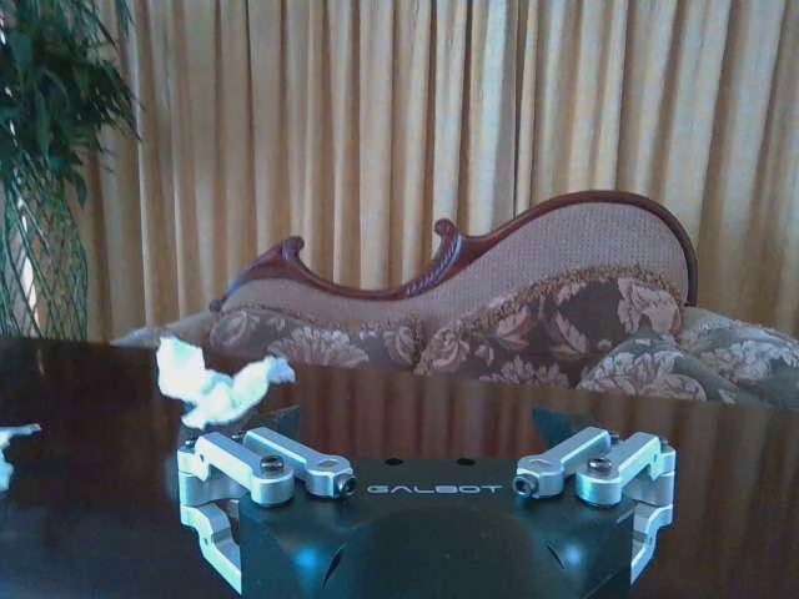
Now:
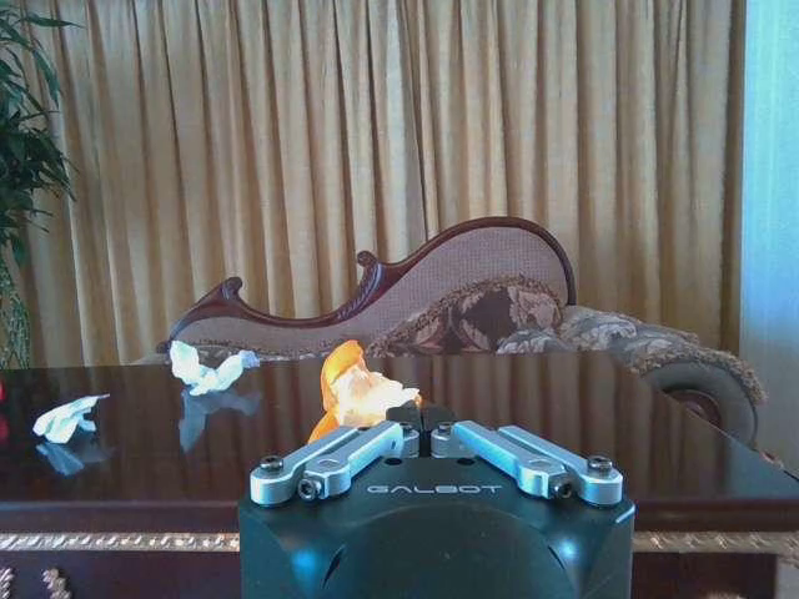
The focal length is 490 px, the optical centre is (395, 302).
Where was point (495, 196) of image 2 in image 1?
[602, 166]
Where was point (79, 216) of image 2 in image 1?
[148, 159]
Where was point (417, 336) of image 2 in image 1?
[499, 326]
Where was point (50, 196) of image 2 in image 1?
[118, 134]
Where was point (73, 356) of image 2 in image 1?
[135, 303]
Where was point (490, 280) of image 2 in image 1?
[595, 267]
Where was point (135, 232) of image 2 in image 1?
[201, 180]
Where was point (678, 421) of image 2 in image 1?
out of view
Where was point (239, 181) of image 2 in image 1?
[312, 131]
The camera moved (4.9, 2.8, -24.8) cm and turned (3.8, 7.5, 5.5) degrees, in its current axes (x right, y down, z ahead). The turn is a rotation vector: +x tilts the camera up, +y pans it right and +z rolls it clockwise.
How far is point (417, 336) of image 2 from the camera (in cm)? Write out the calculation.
Same point in image 1: (499, 326)
Lens distortion: small
With the camera's turn undone = (499, 326) rotated by (-3.8, -7.5, -5.5) degrees = (437, 351)
Shift in x = 437 − 417 = 20 px
Pixels from centre = 437 − 395 = 42 px
Depth = (focal length × move right − pixels from centre × move ahead) / shift = (490 × 4.9 − 42 × (-24.8)) / 20 = (2401 − (-1041.6)) / 20 = 3442.6 / 20 = 172.1 cm
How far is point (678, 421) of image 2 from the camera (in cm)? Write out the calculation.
Same point in image 1: out of view, so can't triangulate
Depth by eye ≈ 47.5 cm
